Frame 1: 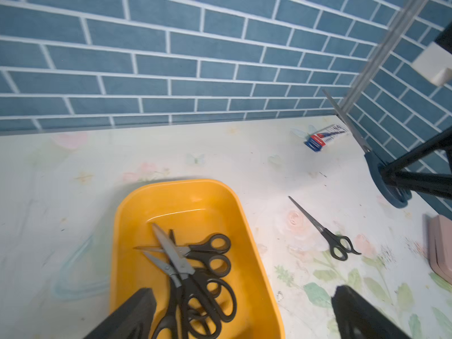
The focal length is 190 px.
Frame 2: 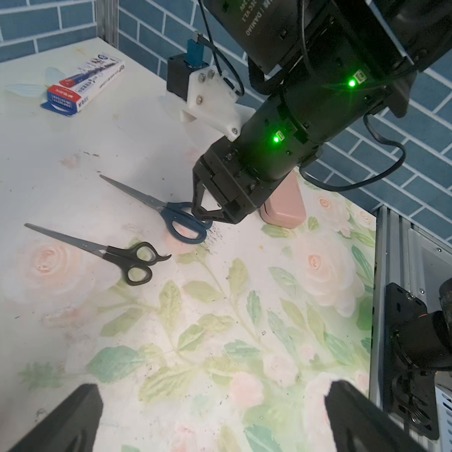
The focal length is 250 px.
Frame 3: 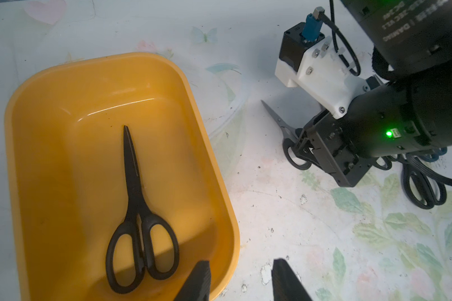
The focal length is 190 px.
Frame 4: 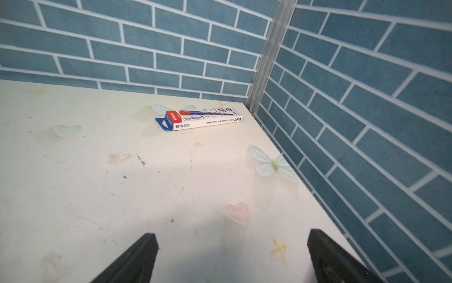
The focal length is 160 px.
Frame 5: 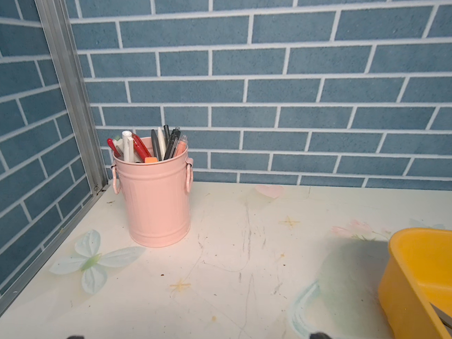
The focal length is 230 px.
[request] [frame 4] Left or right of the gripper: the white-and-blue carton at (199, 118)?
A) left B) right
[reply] A)
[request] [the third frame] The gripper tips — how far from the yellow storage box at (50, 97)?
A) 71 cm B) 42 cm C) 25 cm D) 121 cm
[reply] C)
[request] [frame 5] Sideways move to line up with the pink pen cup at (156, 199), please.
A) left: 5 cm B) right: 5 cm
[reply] A)
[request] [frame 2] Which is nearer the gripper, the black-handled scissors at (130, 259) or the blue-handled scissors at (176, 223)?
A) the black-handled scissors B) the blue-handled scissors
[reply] A)
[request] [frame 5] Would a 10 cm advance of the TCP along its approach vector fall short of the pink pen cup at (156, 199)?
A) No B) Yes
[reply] B)
